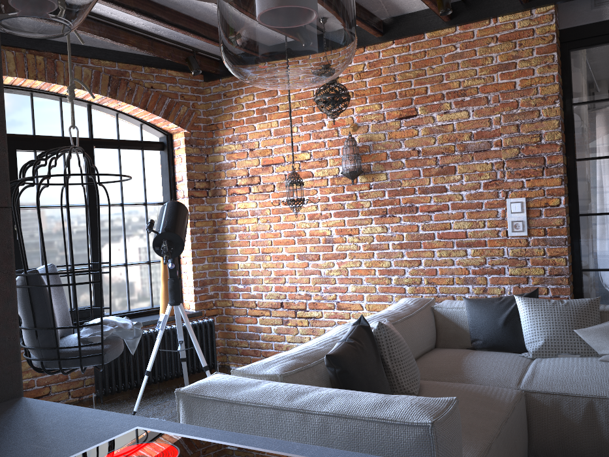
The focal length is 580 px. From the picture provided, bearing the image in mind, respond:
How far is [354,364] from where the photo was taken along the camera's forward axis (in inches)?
98.2

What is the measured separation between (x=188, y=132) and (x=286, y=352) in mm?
2937

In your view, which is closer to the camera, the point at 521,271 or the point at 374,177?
the point at 521,271

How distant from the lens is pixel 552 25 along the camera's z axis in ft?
12.4

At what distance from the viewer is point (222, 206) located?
5.21 metres

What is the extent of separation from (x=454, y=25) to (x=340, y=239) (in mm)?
1784

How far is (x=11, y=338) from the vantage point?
1.51 m

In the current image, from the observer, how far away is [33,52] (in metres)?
4.28

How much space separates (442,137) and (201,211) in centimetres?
223

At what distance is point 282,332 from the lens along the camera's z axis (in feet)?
16.2

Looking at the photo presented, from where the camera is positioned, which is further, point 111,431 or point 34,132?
point 34,132

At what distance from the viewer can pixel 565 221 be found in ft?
12.5

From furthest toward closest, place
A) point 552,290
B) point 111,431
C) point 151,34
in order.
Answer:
point 151,34, point 552,290, point 111,431

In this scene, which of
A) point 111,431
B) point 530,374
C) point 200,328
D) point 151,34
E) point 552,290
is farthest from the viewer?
point 200,328

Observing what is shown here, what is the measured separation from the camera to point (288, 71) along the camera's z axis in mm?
776

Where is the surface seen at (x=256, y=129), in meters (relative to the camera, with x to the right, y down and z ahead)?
(-0.42, -0.85, 5.00)

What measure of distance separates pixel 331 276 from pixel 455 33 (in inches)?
80.5

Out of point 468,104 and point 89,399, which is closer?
point 468,104

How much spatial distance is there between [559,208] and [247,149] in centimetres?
257

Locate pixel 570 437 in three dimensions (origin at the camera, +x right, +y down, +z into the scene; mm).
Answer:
(1259, 992, 2749)

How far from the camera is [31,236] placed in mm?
38612

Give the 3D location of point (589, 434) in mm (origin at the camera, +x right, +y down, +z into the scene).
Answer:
(1334, 963, 2712)

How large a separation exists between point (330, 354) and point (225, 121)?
126 inches
